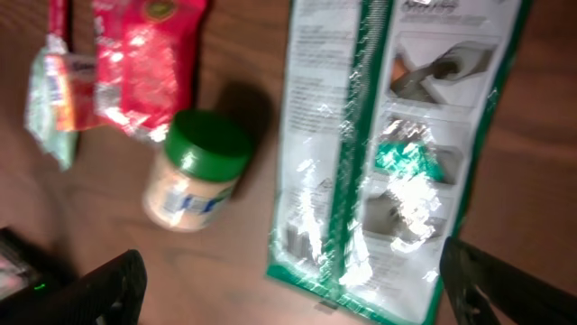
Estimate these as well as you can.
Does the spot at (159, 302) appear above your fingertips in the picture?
No.
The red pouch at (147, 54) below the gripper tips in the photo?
No.
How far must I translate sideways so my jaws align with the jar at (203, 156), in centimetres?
From here, 5.9 cm left.
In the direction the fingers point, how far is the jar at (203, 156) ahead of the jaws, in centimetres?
It's 11.6 cm.
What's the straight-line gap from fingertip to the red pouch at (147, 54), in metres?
The red pouch at (147, 54) is 0.224 m away.
